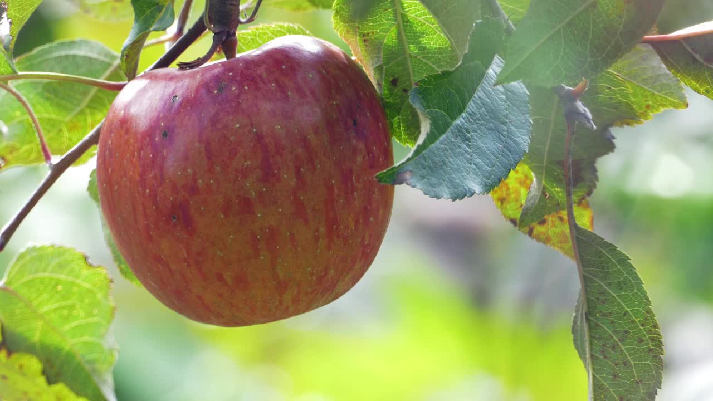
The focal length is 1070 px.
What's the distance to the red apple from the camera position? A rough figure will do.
282 millimeters
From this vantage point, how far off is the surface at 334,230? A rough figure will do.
295 millimeters
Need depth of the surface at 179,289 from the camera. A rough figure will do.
300 millimeters
